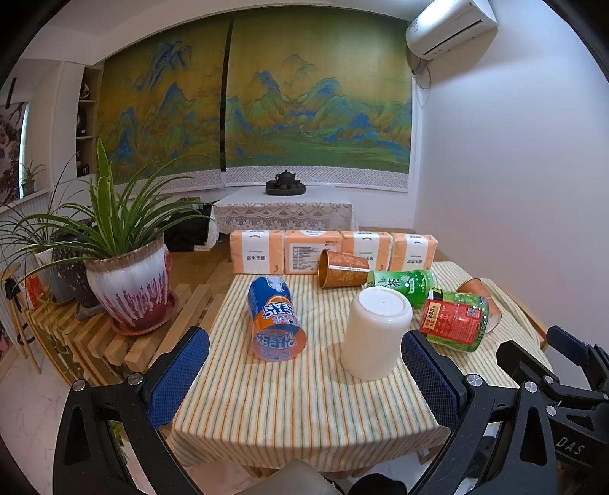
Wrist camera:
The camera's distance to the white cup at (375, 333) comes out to 22.5 centimeters.
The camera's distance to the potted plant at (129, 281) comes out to 26.5 centimeters.
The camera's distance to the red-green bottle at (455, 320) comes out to 25.6 centimeters.
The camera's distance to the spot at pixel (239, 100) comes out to 145.0 centimeters.
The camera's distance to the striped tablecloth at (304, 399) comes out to 23.0 centimeters.
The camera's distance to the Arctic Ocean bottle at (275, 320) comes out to 26.1 centimeters.
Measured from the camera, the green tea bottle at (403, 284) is 36.5 centimeters away.
